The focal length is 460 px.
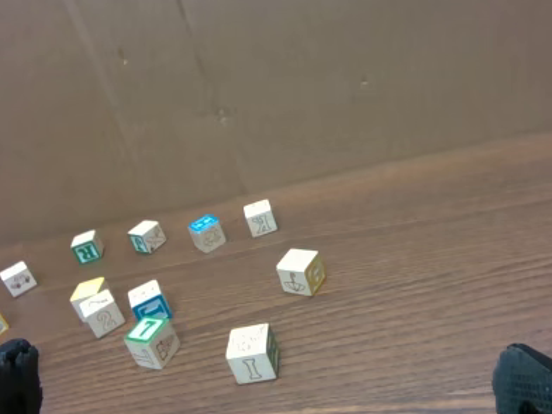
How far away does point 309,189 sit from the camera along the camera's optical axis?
0.616 metres

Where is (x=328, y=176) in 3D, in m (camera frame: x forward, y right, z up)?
(0.636, 0.073, 0.042)

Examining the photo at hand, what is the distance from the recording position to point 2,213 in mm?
756

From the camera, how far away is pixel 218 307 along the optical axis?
44.1 cm

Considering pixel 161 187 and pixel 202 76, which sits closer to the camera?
pixel 202 76

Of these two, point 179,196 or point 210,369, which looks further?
point 179,196

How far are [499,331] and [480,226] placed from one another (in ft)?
0.454

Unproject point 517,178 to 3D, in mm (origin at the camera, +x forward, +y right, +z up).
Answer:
(489, 260, 31)

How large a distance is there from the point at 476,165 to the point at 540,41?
0.162 m

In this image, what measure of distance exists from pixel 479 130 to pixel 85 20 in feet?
1.728

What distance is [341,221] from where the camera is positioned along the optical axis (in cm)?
51.5

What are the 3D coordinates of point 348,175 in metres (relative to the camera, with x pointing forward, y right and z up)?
(0.617, 0.098, 0.043)

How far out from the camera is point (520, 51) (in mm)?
536

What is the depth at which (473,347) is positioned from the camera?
313mm

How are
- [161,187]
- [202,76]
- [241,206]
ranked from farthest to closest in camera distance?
[161,187], [241,206], [202,76]

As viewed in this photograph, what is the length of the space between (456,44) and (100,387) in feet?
1.729

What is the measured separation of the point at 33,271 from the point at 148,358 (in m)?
0.353

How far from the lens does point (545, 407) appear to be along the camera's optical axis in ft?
0.261

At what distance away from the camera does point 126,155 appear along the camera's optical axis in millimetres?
666

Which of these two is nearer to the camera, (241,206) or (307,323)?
(307,323)

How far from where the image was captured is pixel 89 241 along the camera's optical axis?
59.8 centimetres

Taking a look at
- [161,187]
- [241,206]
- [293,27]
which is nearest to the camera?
[293,27]
